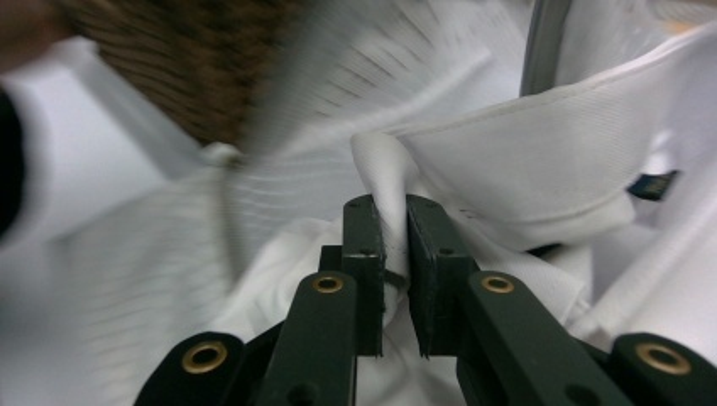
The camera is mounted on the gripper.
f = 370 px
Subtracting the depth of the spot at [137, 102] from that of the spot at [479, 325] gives -23.3 cm.
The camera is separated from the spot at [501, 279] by 7.1 cm.
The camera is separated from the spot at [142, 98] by 29.7 cm.
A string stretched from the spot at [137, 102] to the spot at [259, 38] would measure 15.4 cm.
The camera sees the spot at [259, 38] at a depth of 20.4 cm.
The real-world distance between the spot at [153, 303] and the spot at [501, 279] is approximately 15.9 cm.
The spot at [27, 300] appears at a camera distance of 17.4 cm.
